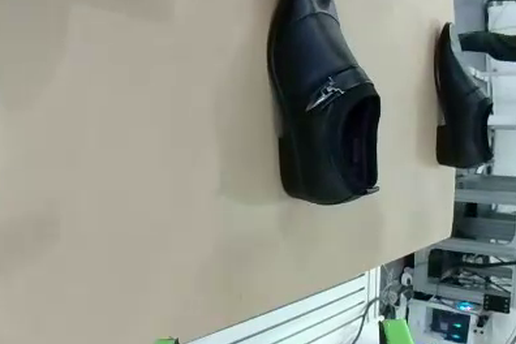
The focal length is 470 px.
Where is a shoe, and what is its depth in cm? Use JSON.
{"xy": [325, 94], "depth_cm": 46.9}
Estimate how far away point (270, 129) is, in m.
0.51
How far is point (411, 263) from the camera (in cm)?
277.4
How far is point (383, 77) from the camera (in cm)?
67.7
